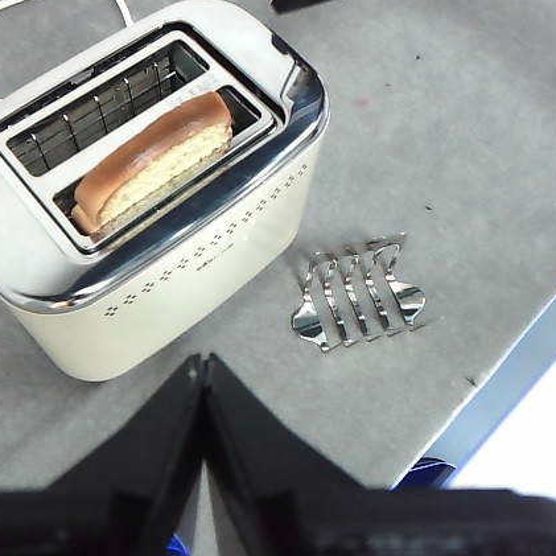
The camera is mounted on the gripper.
By true physical size, the smaller of the bread and the toaster is the bread.
To place the bread at the toaster, the robot would have to move it horizontally to the left in the image.
The answer for where the toaster is vertically in the image relative to the bread is down.
